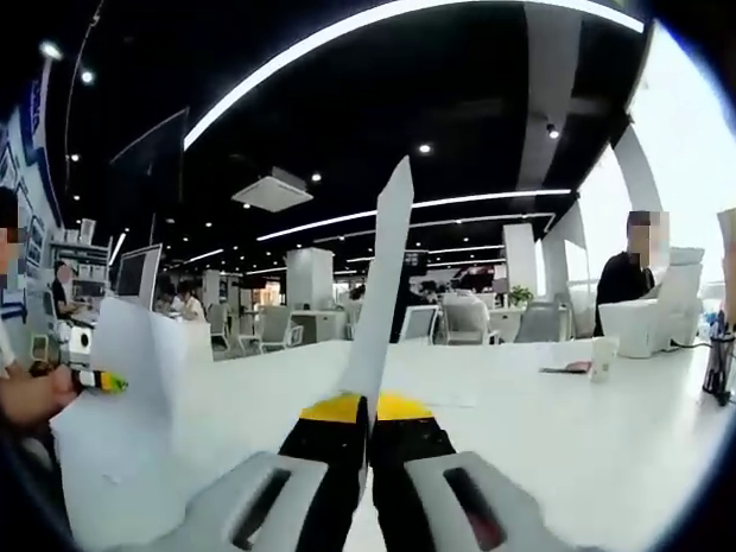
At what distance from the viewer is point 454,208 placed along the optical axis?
4.90 metres

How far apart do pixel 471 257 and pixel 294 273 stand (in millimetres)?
4281

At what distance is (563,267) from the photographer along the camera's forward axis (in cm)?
437.6

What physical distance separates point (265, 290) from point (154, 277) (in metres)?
4.83

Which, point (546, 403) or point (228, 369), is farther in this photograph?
point (228, 369)

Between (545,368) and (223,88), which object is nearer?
(545,368)

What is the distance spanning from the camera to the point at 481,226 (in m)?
5.61

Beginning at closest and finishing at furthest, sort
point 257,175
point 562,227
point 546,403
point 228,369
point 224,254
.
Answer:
point 546,403 → point 228,369 → point 257,175 → point 562,227 → point 224,254

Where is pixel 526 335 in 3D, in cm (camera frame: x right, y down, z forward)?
(105.2, 38.8, 138.4)

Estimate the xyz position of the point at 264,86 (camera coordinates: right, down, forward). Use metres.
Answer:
(-0.978, -1.812, 1.706)

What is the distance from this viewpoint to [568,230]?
396.8 cm

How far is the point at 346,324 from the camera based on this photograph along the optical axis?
3836mm

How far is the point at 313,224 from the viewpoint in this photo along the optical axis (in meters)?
5.09

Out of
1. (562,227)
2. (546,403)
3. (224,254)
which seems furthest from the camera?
(224,254)

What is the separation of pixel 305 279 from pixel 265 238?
138.7cm

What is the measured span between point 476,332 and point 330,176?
2.95 metres

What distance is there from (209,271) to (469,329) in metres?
5.96

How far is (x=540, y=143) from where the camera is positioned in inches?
95.85

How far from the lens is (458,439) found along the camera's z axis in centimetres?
28.2

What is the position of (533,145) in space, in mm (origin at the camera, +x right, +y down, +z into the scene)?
(2264, -1800, 2515)

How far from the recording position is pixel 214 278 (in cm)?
545.7

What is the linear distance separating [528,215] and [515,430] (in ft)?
18.78
